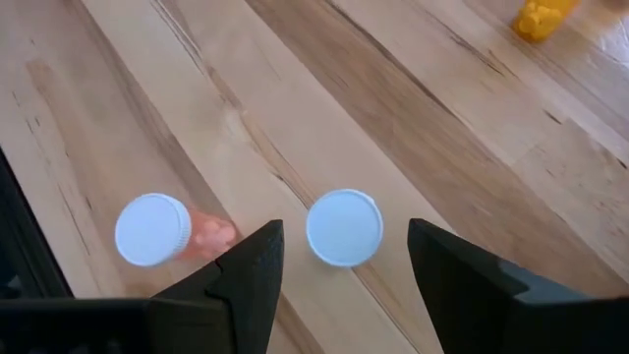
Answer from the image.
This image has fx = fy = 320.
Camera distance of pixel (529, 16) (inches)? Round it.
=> About 7 inches from the camera.
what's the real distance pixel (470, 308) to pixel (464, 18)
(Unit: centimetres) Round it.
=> Around 18 centimetres.
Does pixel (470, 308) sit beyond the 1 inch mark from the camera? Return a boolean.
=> True
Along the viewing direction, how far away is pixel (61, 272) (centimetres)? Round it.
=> About 18 centimetres.
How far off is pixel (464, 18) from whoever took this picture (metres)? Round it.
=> Maybe 0.19 metres.
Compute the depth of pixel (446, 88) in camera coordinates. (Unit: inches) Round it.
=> About 7 inches.
